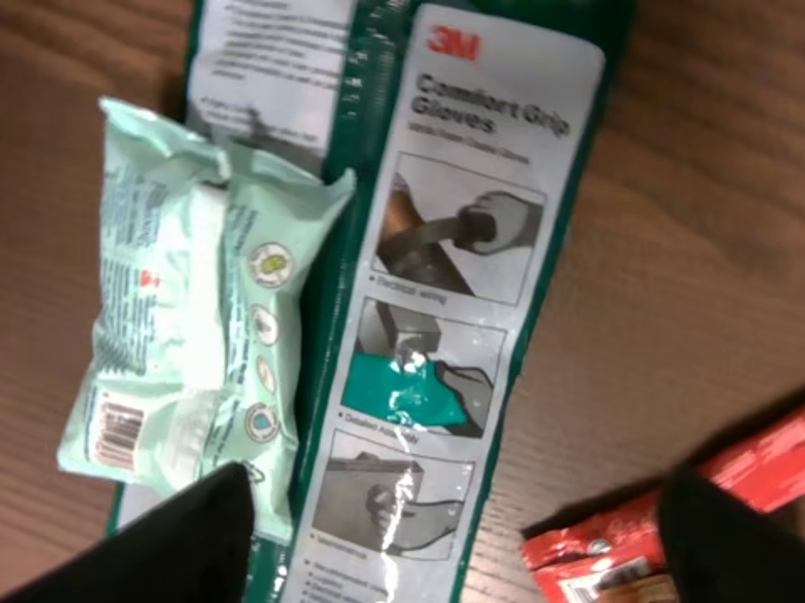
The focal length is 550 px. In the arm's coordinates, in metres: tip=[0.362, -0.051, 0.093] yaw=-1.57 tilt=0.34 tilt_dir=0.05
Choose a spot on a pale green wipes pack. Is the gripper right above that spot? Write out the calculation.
Pale green wipes pack: pixel (218, 216)
Going straight down, the gripper lands at: (454, 372)
Offset right in the image ≈ -0.068 m
Offset up in the image ≈ 0.050 m
Image right, in the arm's axes = (cos(yaw), sin(yaw)) = (cos(-1.57), sin(-1.57)) = (0.001, -1.000)
Image up, in the arm's axes = (-sin(yaw), cos(yaw)) = (1.000, 0.001)
Move = offset right × image right + offset up × image up = -0.068 × (0.001, -1.000) + 0.050 × (1.000, 0.001) = (0.050, 0.068) m
Target = tip + move = (0.362, -0.051) + (0.050, 0.068) = (0.412, 0.017) m
Length of the move = √(0.050² + 0.068²) = 0.084 m
Lined up (within 0.02 m)? 0.084 ≥ 0.02, so no
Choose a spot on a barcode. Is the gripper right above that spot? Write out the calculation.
Barcode: pixel (118, 434)
Going straight down, the gripper lands at: (454, 372)
Offset right in the image ≈ -0.109 m
Offset up in the image ≈ -0.019 m
Image right, in the arm's axes = (cos(yaw), sin(yaw)) = (cos(-1.57), sin(-1.57)) = (0.001, -1.000)
Image up, in the arm's axes = (-sin(yaw), cos(yaw)) = (1.000, 0.001)
Move = offset right × image right + offset up × image up = -0.109 × (0.001, -1.000) + (-0.019) × (1.000, 0.001) = (-0.019, 0.109) m
Target = tip + move = (0.362, -0.051) + (-0.019, 0.109) = (0.343, 0.058) m
Length of the move = √((-0.019)² + 0.109²) = 0.111 m
Lined up (within 0.02 m)? 0.111 ≥ 0.02, so no
